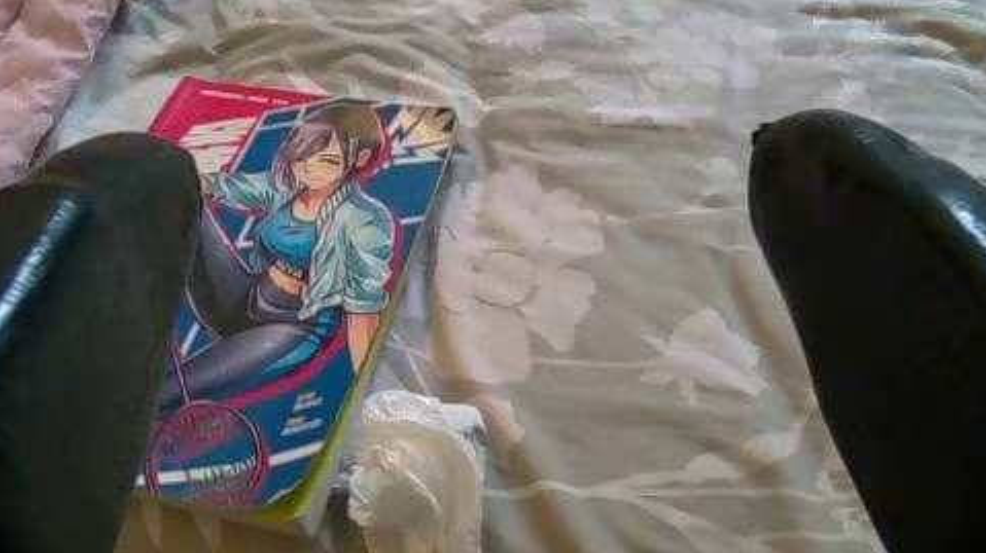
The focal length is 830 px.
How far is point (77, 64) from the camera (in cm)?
39.2
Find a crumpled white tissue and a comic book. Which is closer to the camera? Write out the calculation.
Crumpled white tissue: at (418, 496), depth: about 28.0 cm
Comic book: at (278, 303), depth: about 32.3 cm
Compare the depths: 28.0 < 32.3
Closer to the camera: crumpled white tissue
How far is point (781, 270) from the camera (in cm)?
9.4
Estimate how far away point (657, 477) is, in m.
0.295
